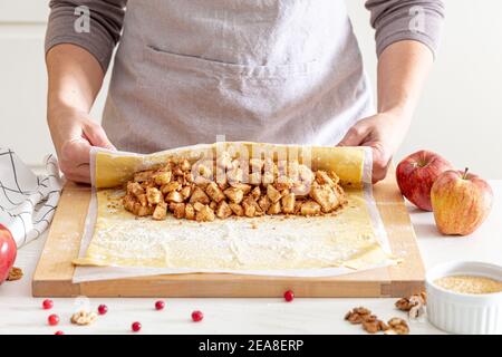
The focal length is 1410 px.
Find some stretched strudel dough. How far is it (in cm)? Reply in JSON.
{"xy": [233, 232], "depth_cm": 166.3}
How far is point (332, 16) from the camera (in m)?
1.996
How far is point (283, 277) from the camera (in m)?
1.555
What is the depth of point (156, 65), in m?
1.960
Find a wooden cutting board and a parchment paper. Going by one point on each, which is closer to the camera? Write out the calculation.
Wooden cutting board: at (230, 283), depth ≈ 155.2 cm
Parchment paper: at (147, 161), depth ≈ 178.9 cm
Compare the depths: 155.2 < 178.9
Answer: wooden cutting board
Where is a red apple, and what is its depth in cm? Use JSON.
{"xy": [460, 202], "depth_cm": 168.5}
